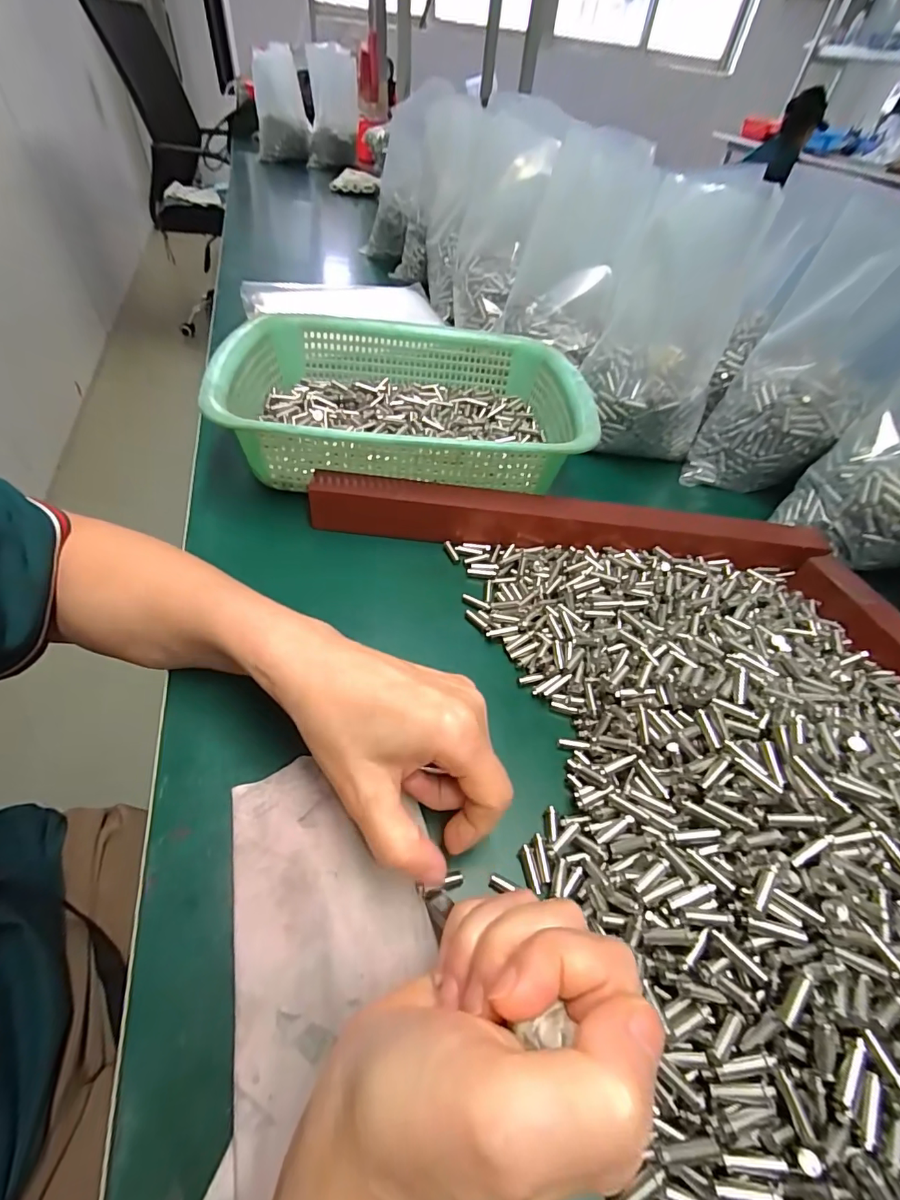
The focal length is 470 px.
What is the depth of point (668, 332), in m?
0.376
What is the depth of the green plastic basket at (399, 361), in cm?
41.7
